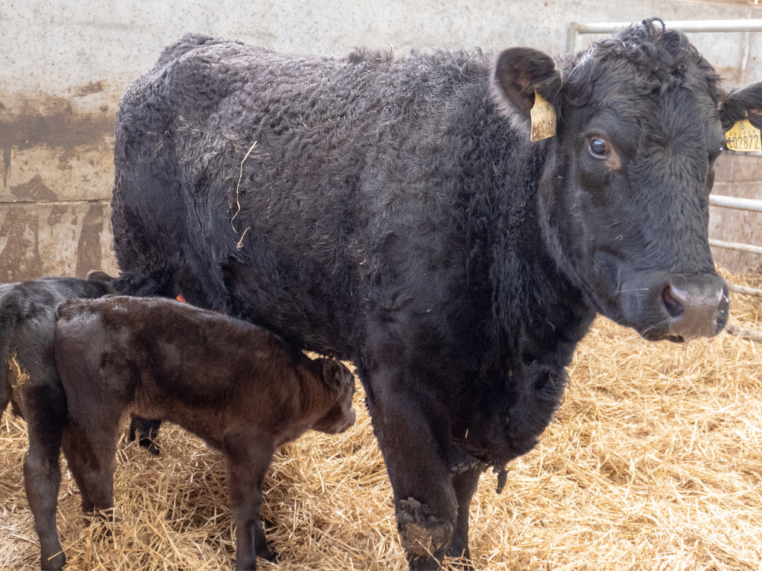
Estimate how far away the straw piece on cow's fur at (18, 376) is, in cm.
265.6
